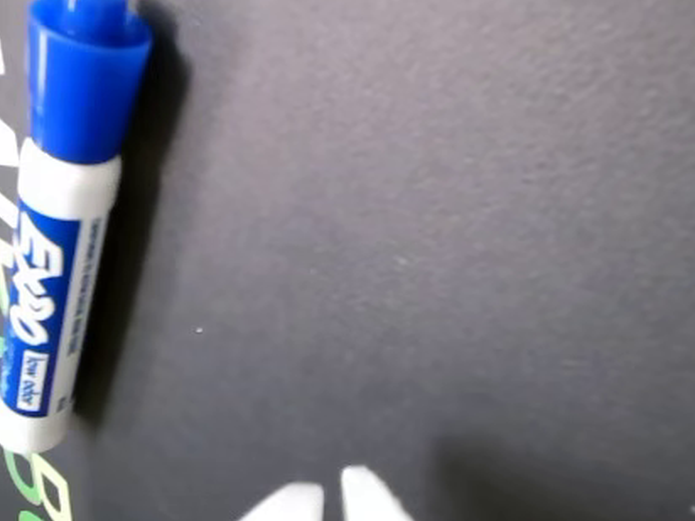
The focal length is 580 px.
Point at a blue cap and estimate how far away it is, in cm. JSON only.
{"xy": [86, 54], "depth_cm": 8.7}
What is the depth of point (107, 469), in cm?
16.9
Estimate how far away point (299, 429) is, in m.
0.114
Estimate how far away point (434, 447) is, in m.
0.096
